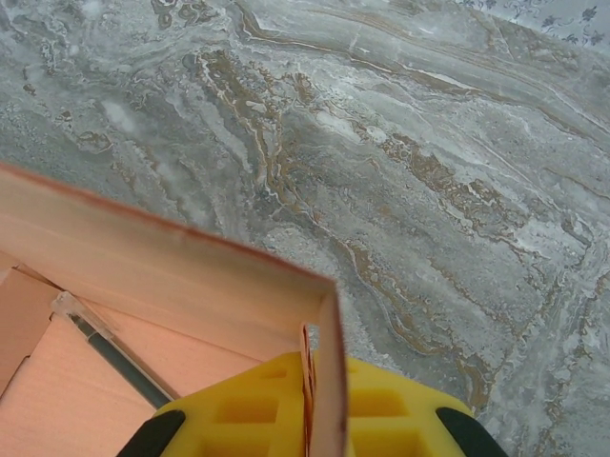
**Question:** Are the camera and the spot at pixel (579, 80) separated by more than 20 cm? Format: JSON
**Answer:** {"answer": true}

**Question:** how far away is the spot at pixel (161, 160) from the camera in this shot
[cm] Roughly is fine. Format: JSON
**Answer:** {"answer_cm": 25}

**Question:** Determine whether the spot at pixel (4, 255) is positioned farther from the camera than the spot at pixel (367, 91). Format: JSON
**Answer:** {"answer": false}

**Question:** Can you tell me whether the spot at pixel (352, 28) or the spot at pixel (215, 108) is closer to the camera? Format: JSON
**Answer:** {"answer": "spot at pixel (215, 108)"}

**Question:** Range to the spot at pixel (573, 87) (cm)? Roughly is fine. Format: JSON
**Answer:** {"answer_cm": 34}

